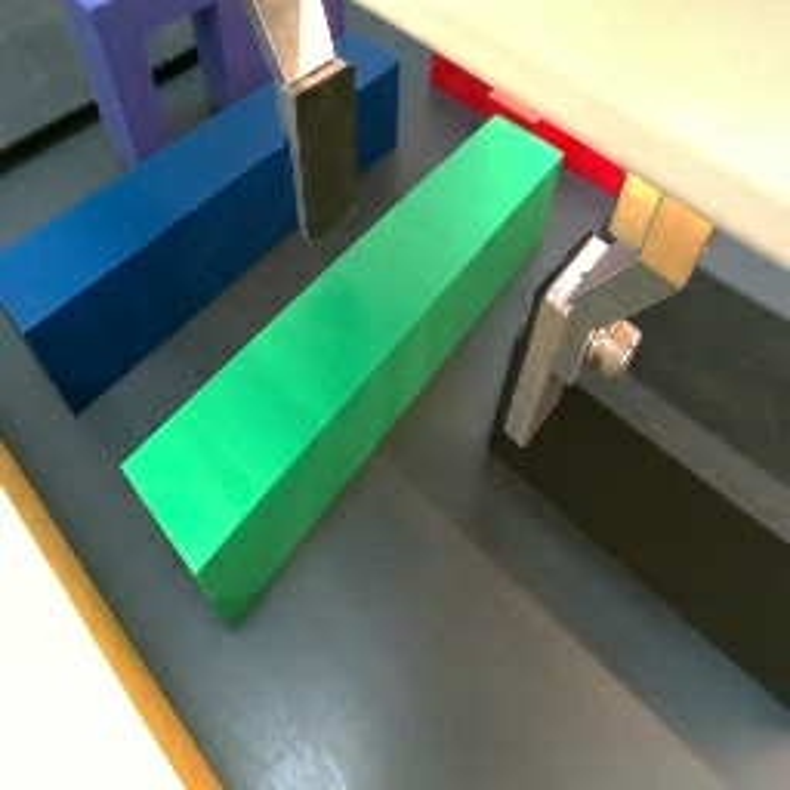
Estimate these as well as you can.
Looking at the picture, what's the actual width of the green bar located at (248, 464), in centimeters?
5.2

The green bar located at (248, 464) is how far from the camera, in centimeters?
14.1

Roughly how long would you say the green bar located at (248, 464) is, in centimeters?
19.7

